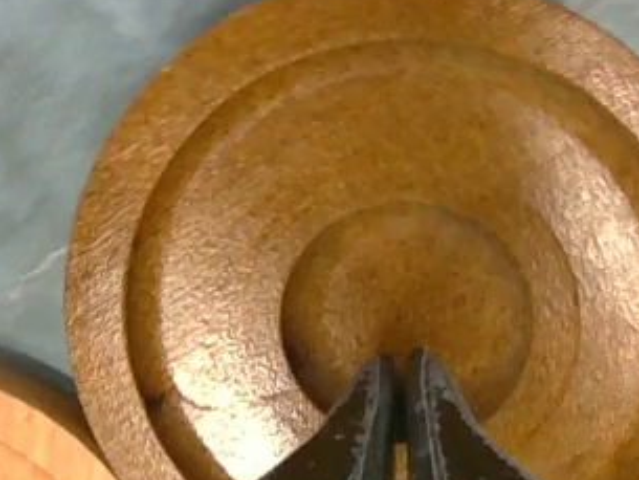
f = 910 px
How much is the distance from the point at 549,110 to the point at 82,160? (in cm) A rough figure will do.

~8 cm

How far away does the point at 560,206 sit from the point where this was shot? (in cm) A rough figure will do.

~14 cm

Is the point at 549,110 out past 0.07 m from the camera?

yes

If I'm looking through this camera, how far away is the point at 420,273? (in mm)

~144 mm

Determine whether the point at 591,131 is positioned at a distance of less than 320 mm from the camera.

yes

